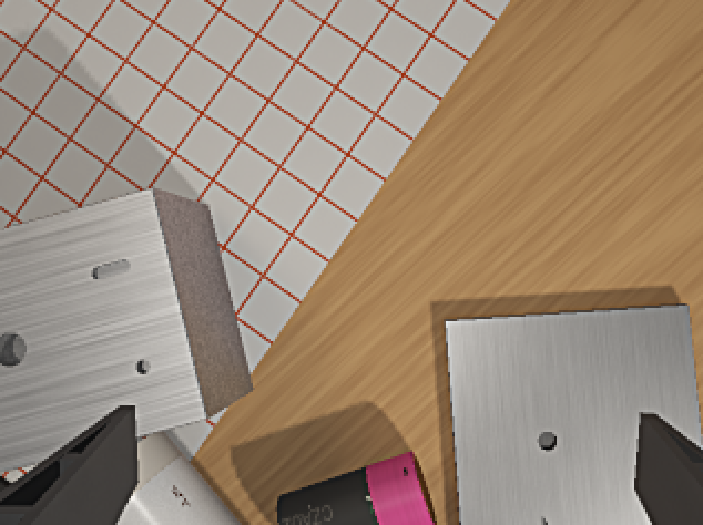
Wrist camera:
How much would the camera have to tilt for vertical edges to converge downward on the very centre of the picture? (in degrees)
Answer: 6°
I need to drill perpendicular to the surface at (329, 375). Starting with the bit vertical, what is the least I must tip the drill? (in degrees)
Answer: 0°
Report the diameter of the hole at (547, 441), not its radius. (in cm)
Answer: 0.8 centimeters
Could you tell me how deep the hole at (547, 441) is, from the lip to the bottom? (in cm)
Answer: 0.7 centimeters
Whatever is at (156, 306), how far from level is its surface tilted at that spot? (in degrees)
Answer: 0°
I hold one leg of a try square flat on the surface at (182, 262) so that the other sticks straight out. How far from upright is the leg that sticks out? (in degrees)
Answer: 90°
